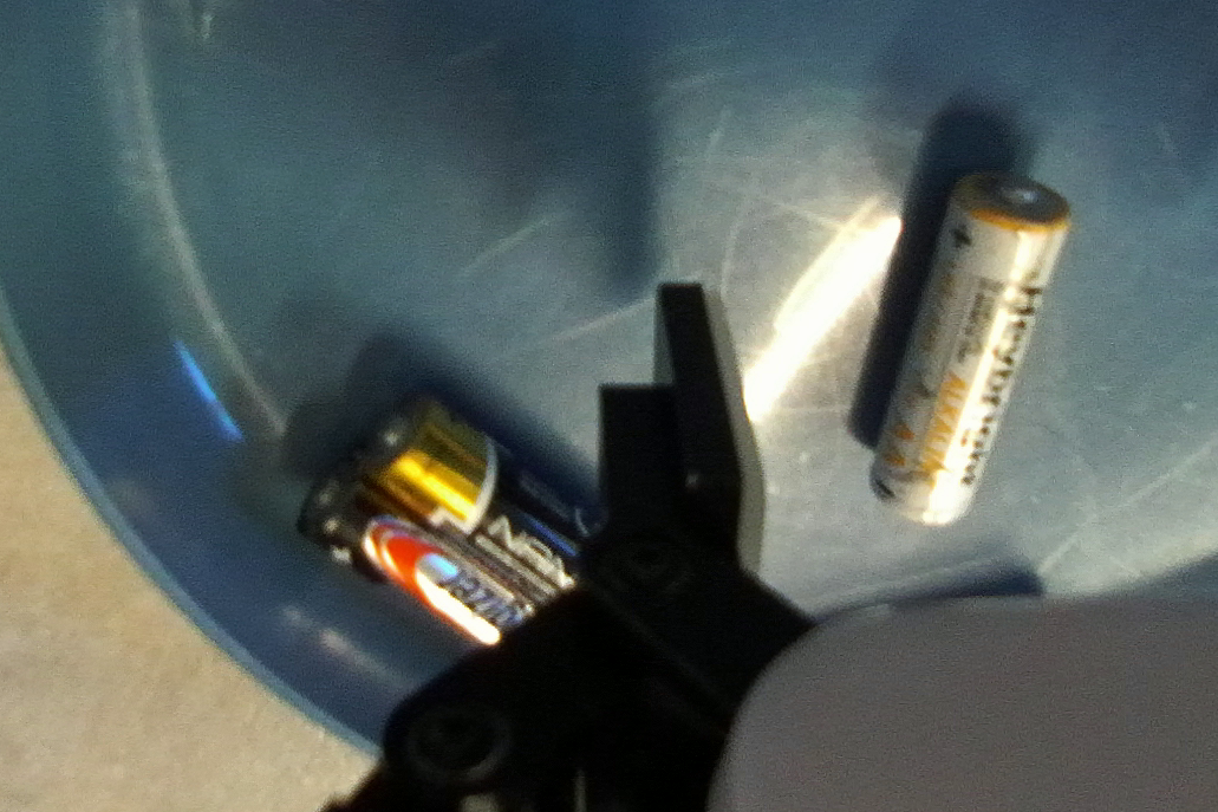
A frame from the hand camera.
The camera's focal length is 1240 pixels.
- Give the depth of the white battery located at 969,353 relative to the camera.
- Roughly 16.1cm.
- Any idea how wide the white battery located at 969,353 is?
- It's about 1.4cm across.
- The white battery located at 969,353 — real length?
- I'd say 5.0cm.
